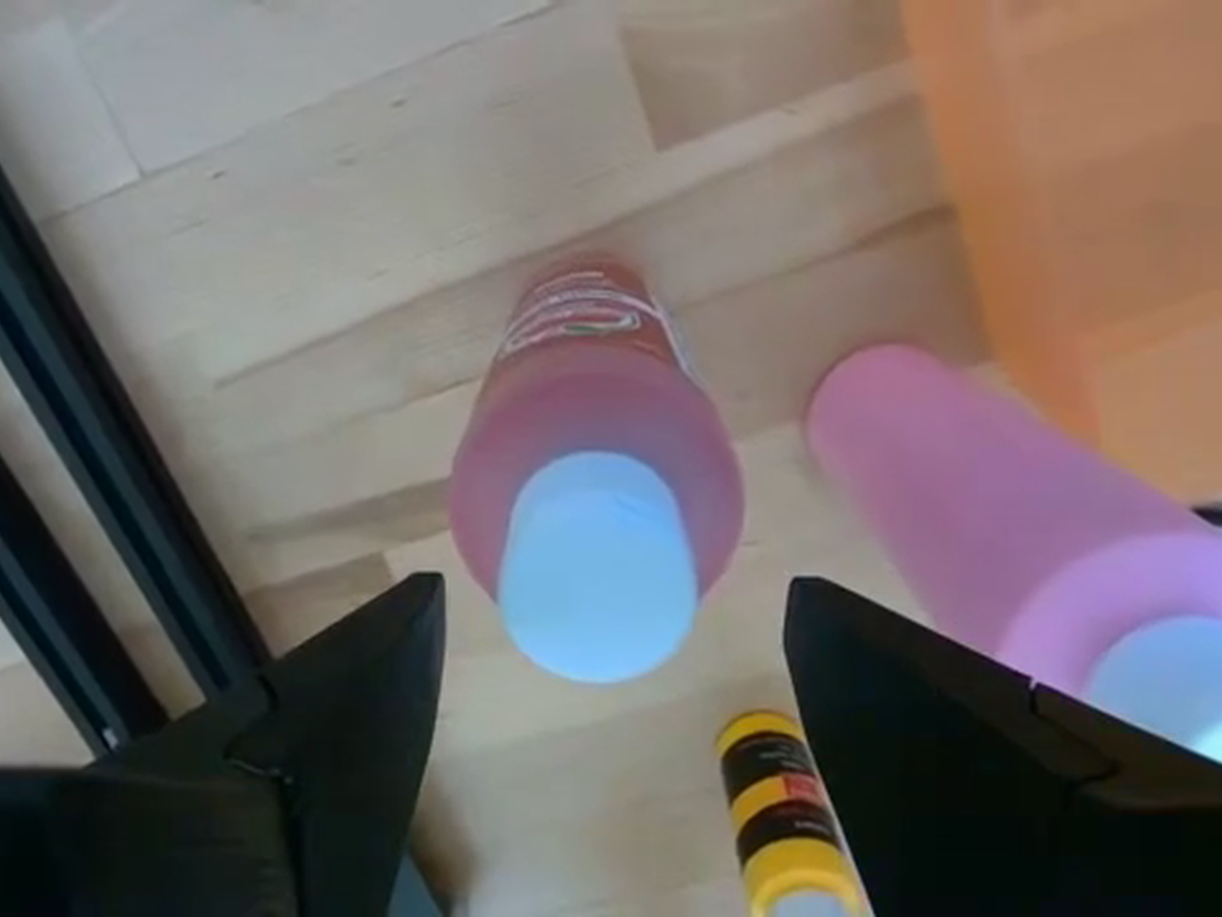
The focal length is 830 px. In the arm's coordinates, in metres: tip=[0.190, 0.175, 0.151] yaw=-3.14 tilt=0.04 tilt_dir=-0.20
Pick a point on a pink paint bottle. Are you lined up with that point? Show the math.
Pink paint bottle: pixel (594, 472)
Going straight down, the gripper lands at: (613, 607)
Error right in the image ≈ -0.003 m
Error up in the image ≈ 0.015 m
Image right, in the arm's axes = (cos(yaw), sin(yaw)) = (cos(-3.14), sin(-3.14)) = (-1.000, -0.002)
Image up, in the arm's axes = (-sin(yaw), cos(yaw)) = (0.002, -1.000)
Move = error right * image right + error up * image up = -0.003 * (-1.000, -0.002) + 0.015 * (0.002, -1.000) = (0.003, -0.015) m
Target = tip + move = (0.190, 0.175) + (0.003, -0.015) = (0.193, 0.160) m
Length of the move = sqrt(0.003^2 + (-0.015)^2) = 0.015 m
Lined up (within 0.02 m)? 0.015 < 0.02, so yes
